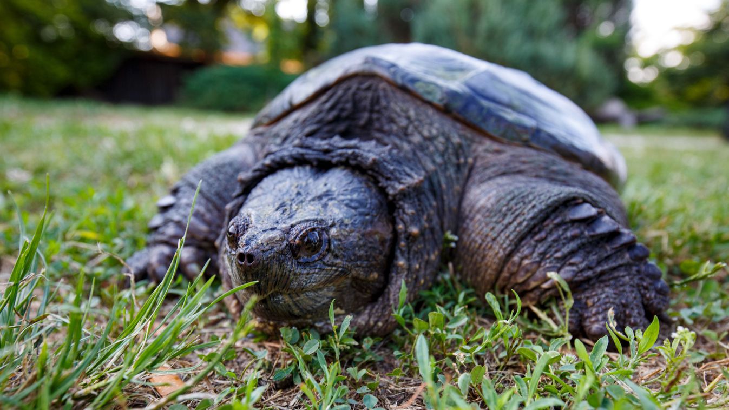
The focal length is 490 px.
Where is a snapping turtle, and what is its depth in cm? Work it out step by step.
Position in the image: (405, 193)
Endpoints: (161, 200), (620, 204)
Span in the image = √((620 - 161)² + (204 - 200)²) = 459 px
Physical span ≈ 30.0 cm
Distance from the camera = focal length × physical span / span in the image = 490 × 30.0 / 459 = 32.0 cm
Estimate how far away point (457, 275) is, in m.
0.342
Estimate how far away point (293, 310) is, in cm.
27.0
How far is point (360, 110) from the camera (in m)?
0.373
